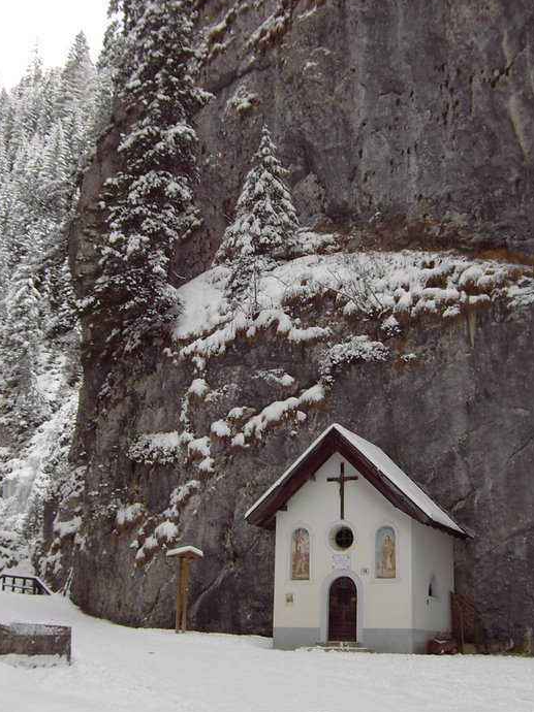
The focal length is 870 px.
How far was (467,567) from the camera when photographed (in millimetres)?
24374

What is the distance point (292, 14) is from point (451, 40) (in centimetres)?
782

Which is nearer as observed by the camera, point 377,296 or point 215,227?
point 377,296

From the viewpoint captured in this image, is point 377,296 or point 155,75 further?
point 155,75

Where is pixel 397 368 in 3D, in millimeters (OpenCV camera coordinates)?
(3942, 378, 26583)

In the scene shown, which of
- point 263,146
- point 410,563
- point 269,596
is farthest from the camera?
point 263,146

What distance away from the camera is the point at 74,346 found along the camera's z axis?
5063 centimetres

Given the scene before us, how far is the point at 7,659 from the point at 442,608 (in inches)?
479

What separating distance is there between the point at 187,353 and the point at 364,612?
12.4 meters

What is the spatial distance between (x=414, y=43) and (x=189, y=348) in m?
13.3

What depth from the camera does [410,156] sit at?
28.9m

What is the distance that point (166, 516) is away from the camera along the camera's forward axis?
29.3m

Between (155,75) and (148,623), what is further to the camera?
(155,75)

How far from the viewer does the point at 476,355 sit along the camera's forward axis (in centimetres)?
2519

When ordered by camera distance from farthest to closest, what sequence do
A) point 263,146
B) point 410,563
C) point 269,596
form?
1. point 263,146
2. point 269,596
3. point 410,563

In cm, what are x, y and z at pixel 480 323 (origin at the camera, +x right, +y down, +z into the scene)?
(618, -95, 2532)

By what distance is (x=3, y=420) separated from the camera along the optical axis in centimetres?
5924

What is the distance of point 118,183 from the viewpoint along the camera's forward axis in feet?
112

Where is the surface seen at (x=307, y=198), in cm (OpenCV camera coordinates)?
(148, -579, 3170)

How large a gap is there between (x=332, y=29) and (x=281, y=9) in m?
3.26

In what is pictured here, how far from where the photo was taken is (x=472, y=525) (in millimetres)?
24350

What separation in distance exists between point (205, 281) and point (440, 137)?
34.9ft

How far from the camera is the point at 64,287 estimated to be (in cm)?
5257
